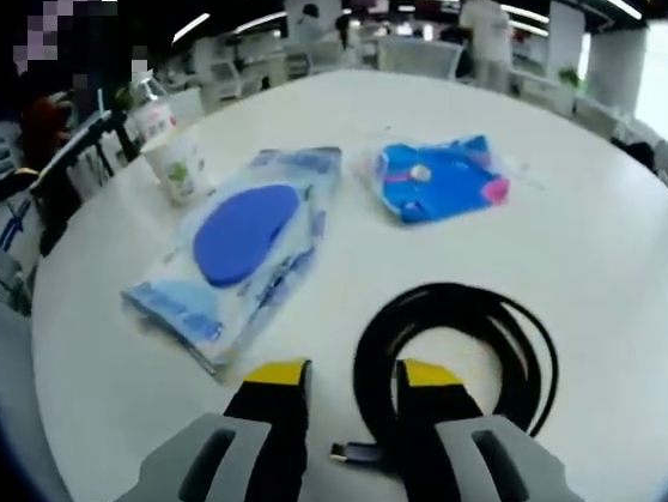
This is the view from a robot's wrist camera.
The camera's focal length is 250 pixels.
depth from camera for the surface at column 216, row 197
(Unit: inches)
8.9 inches
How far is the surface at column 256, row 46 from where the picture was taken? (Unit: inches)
149.2 inches
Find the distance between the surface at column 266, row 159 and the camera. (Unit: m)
0.253 metres
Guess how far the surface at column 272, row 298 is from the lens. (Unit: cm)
15.0 centimetres
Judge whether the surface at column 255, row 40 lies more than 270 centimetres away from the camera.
yes
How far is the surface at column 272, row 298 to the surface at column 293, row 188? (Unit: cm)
11.1 centimetres
